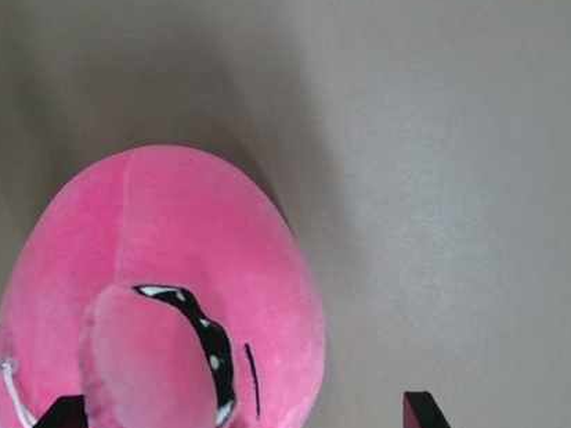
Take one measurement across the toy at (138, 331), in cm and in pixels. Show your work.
Physical size ≈ 14.2 cm
Edges: (16, 270), (306, 416)
Size in the image = √((306 - 16)² + (416 - 270)²) = 325 px
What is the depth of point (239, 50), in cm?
31.0
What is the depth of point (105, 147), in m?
0.322
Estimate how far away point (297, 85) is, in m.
0.310
